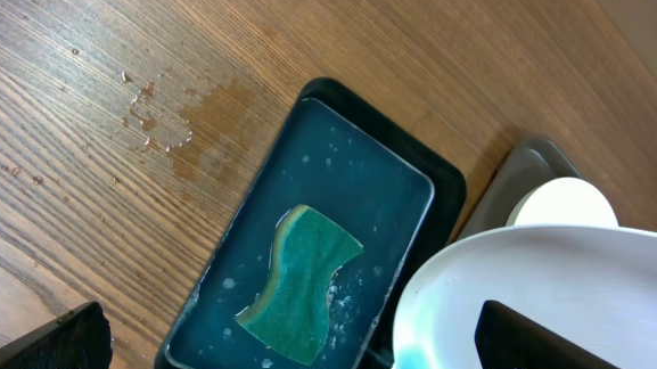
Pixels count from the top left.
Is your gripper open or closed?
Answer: Open.
With 13 centimeters more along my pointing direction, would I still be short of the blue sponge tray located at (x=361, y=179)? Write 1 for yes and 0 for no.
Answer: 1
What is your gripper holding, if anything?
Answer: Your gripper isn't holding anything.
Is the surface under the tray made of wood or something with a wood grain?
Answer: Yes, the surface has a visible wood grain.
